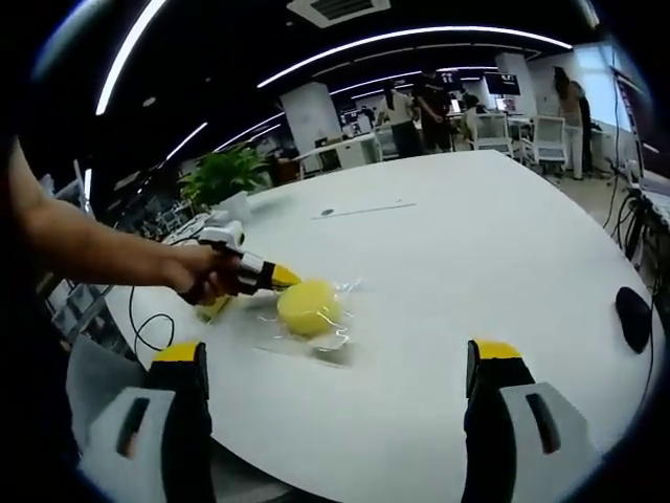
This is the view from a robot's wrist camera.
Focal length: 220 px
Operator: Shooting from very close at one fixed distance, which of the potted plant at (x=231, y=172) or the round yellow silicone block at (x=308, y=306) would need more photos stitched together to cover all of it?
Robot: The potted plant.
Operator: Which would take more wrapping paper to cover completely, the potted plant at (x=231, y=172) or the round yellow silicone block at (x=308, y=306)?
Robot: The potted plant.
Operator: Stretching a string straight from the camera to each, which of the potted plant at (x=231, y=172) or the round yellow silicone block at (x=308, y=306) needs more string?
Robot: The potted plant.
